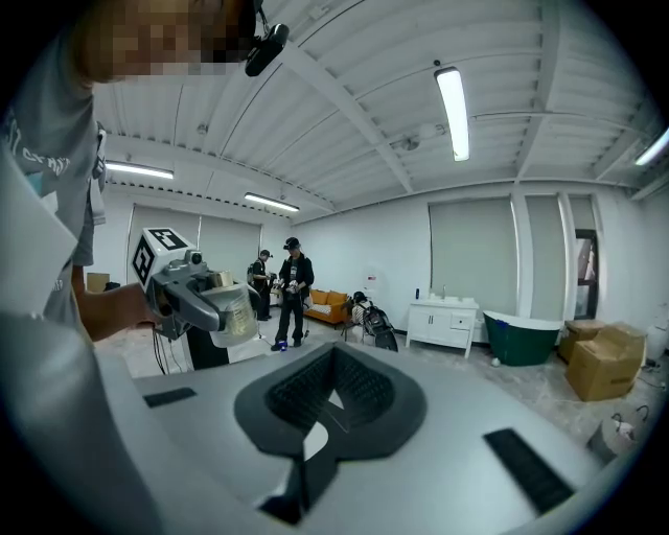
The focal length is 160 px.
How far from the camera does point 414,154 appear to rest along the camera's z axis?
5.777ft

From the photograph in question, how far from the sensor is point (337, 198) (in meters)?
3.390

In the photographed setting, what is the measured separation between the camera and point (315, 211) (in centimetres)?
424.6

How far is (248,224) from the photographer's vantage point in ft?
13.872

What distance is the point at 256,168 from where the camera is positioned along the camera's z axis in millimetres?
2188

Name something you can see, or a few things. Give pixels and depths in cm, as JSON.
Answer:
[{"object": "bottle", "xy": [238, 319], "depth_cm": 17.3}]

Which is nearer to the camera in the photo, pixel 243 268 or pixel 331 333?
pixel 331 333

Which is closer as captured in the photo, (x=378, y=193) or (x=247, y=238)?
(x=378, y=193)

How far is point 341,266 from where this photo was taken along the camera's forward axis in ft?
12.148

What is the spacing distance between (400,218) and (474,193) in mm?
1418

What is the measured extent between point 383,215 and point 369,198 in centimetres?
46.7

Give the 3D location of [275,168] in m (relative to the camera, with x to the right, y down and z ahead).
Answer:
(-0.949, -1.618, 2.239)

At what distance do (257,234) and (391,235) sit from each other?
12.333 feet

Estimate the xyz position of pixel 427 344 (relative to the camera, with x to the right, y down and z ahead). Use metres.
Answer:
(1.537, 1.259, 2.243)

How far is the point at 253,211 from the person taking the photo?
416.5 cm

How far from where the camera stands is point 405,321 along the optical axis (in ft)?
8.891

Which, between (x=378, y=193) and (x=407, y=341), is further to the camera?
(x=378, y=193)

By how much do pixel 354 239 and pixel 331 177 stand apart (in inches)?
57.53
